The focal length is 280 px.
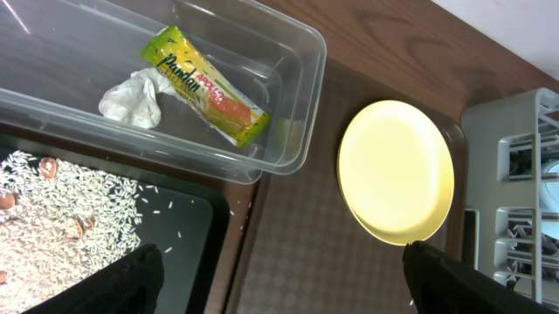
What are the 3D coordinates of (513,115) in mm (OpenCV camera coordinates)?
(317, -58, 386)

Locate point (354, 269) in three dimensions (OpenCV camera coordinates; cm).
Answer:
(8.7, 13.5, 34.2)

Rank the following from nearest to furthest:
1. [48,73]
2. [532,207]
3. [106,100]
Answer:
1. [106,100]
2. [48,73]
3. [532,207]

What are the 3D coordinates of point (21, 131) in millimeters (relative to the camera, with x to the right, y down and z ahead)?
(-227, -23, 244)

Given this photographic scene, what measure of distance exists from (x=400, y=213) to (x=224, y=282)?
0.778ft

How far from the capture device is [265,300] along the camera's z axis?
0.978 feet

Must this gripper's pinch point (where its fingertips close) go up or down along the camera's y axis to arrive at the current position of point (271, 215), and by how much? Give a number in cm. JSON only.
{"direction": "down", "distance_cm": 3.1}

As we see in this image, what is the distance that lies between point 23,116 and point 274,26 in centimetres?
23.5

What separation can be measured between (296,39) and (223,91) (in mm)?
91

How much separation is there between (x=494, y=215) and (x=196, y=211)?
14.76 inches

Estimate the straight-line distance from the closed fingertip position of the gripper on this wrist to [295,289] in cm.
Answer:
24.4

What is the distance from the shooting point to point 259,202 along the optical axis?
0.311 meters

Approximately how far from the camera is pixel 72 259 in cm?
24.4

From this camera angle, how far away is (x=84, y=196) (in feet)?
0.833

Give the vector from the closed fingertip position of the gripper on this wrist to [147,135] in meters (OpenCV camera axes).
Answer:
(-0.092, -0.049, 0.099)

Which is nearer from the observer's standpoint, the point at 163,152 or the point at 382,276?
the point at 163,152

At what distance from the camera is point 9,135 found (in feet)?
0.793

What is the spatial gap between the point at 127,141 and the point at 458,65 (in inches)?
19.99

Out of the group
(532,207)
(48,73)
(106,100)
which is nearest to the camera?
(106,100)

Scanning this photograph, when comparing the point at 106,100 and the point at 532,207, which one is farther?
the point at 532,207

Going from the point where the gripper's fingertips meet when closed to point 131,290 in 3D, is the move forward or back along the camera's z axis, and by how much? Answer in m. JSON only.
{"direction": "back", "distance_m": 0.019}

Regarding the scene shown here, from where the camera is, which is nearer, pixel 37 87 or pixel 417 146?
pixel 37 87

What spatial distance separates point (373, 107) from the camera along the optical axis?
0.381m

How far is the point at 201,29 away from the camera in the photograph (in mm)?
281

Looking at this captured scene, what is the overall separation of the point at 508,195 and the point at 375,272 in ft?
0.654

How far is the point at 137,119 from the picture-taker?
0.262 metres

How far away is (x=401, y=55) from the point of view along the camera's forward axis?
42.7 cm
